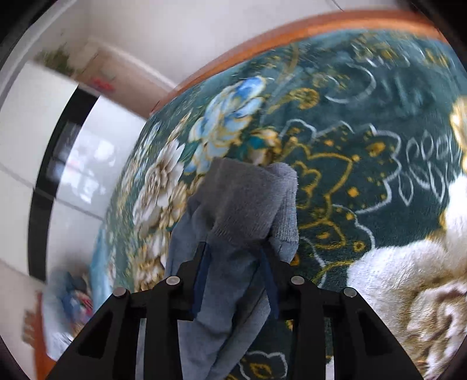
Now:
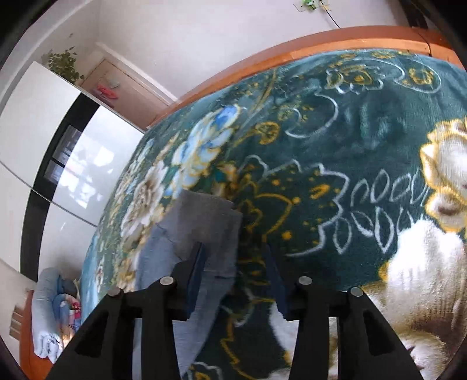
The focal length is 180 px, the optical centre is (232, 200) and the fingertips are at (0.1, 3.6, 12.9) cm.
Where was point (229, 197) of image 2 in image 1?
[275, 162]
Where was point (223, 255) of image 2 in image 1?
[279, 223]
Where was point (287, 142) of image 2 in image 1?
[330, 106]
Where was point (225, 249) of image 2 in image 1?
[281, 216]
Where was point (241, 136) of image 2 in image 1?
[275, 103]
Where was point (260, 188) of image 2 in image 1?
[312, 149]
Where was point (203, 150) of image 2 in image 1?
[229, 120]
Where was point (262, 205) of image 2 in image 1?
[319, 165]
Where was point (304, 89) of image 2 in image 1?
[335, 60]
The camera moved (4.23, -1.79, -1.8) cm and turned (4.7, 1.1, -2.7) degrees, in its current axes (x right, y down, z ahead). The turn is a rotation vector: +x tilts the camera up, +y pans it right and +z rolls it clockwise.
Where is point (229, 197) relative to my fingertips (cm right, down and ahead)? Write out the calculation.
In image 1: (275, 162)
Lens distortion: small
Without the rotation = (275, 162) rotated by (-4.7, -1.1, 2.7) degrees = (272, 179)
Parallax in x = 272 - 229 = 43 px
Pixels from centre = 272 - 232 = 40 px
Depth = (focal length * move right - pixels from centre * move ahead) / parallax = (180 * 4.23 - 40 * (-1.8)) / 43 = (761.4 - (-72)) / 43 = 833.4 / 43 = 19.4 cm
Right of the camera = (x - centre x) * depth / focal length = (229 - 232) * 19.4 / 180 = -0.3 cm
Down from the camera = (y - centre y) * depth / focal length = (197 - 200) * 19.4 / 180 = -0.3 cm
From the fingertips = (right, down, depth) - fingertips = (-0.3, -0.3, 19.4) - (0.1, 3.6, 12.9) = (-0.4, -3.9, 6.5) cm
Between the fingers? no
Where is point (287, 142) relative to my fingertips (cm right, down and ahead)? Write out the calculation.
In image 1: (330, 106)
Lens distortion: too large to triangulate
Depth: about 16.1 cm
Right of the camera: about 5.3 cm
Down from the camera: about -5.6 cm
From the fingertips = (right, down, depth) - fingertips = (5.3, -5.6, 16.1) - (0.1, 3.6, 12.9) = (5.2, -9.2, 3.2) cm
Between the fingers? no
